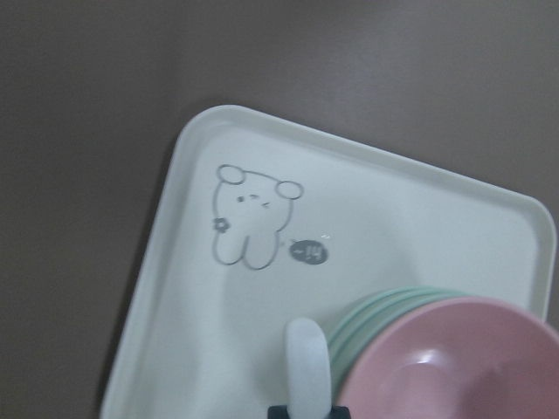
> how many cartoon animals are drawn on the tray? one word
One
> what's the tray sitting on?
It's on a plain, dark grey-brown surface.
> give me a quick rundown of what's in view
A pale tray with rounded corners has a line-drawn cartoon animal and a small dark oval mark printed on it. A pink bowl-like container sits at the lower right, with mint green rims showing beside it. A white rounded tip, likely the gripper's finger, pokes in from the bottom edge.
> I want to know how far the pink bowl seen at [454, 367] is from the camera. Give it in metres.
roughly 0.263 m
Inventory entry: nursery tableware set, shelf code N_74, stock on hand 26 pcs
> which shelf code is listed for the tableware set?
Shelf code N_74
